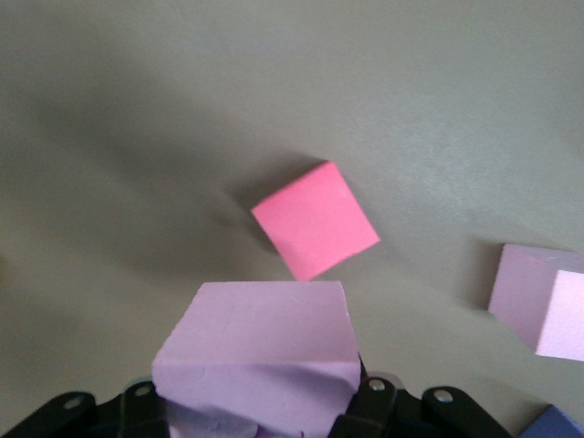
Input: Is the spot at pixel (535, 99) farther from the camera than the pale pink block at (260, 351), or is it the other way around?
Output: The spot at pixel (535, 99).
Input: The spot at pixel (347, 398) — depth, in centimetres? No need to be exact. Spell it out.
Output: Ten centimetres.
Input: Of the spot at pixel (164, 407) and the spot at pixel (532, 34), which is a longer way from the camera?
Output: The spot at pixel (532, 34).
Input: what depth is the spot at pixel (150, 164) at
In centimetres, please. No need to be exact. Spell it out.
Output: Twenty-eight centimetres.
